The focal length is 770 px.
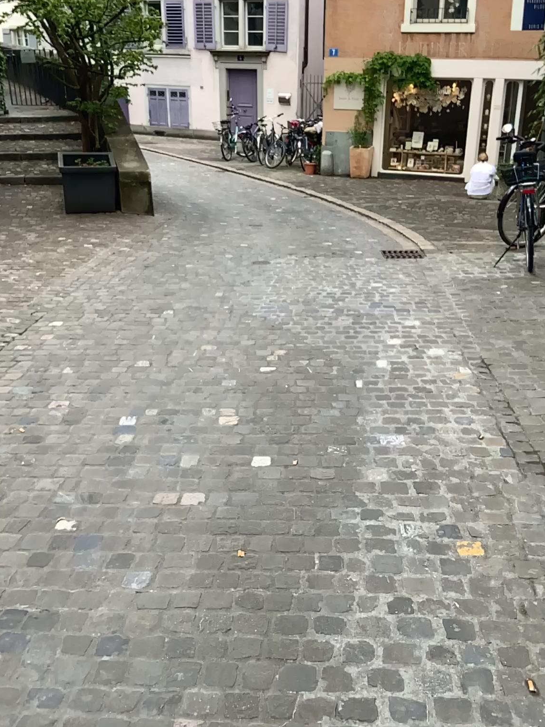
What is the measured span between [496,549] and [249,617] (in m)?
0.89

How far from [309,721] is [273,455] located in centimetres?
145

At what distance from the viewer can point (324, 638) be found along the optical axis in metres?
2.22

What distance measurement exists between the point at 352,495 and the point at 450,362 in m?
1.60

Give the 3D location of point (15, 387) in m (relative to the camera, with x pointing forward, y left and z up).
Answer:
(4.11, 1.37, -0.13)

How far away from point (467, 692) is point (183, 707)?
0.73 metres

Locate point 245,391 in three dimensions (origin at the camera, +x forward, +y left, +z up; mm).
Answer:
(3996, 142, -144)

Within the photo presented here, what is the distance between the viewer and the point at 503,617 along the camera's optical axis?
90.0 inches

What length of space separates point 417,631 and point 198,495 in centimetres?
107

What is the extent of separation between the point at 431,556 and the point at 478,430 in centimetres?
107

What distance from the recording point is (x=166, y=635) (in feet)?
7.37

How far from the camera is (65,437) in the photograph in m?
3.51

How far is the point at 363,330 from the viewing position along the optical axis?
16.1ft

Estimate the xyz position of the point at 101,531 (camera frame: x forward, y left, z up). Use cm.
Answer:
(277, 61, -60)

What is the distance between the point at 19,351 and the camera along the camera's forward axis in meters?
4.65

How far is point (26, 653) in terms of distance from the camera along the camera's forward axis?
2188 mm

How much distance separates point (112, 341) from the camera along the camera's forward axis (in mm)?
4795

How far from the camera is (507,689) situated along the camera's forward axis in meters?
2.03
